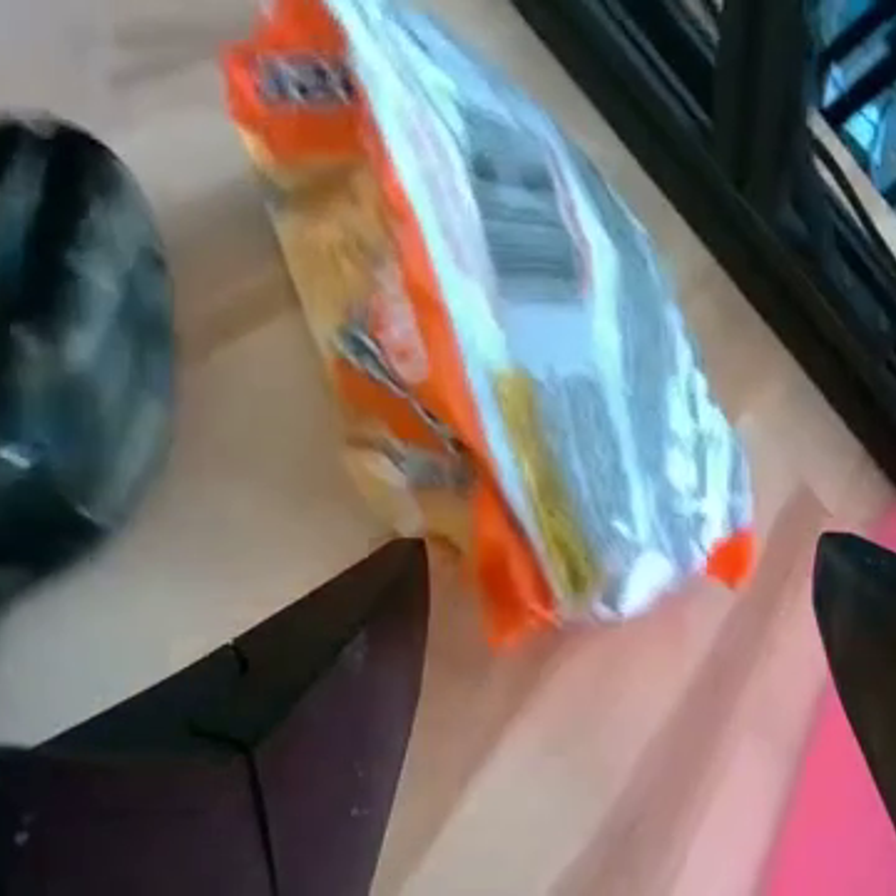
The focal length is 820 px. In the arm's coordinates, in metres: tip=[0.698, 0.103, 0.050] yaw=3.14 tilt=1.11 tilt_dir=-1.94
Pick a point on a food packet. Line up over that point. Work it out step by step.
Food packet: at (543, 446)
Spot straight below the gripper: (607, 601)
Error right in the image: about -0.017 m
Error up in the image: about 0.015 m
Image right, in the arm's axes = (cos(yaw), sin(yaw)) = (cos(3.14), sin(3.14)) = (-1.000, 0.002)
Image up, in the arm's axes = (-sin(yaw), cos(yaw)) = (-0.002, -1.000)
Move = error right * image right + error up * image up = -0.017 * (-1.000, 0.002) + 0.015 * (-0.002, -1.000) = (0.017, -0.015) m
New position = tip + move = (0.698, 0.103) + (0.017, -0.015) = (0.715, 0.088) m
Length of the move = sqrt(0.017^2 + (-0.015)^2) = 0.023 m
Lined up to begin with (within 0.02 m)? 0.023 >= 0.02, so no
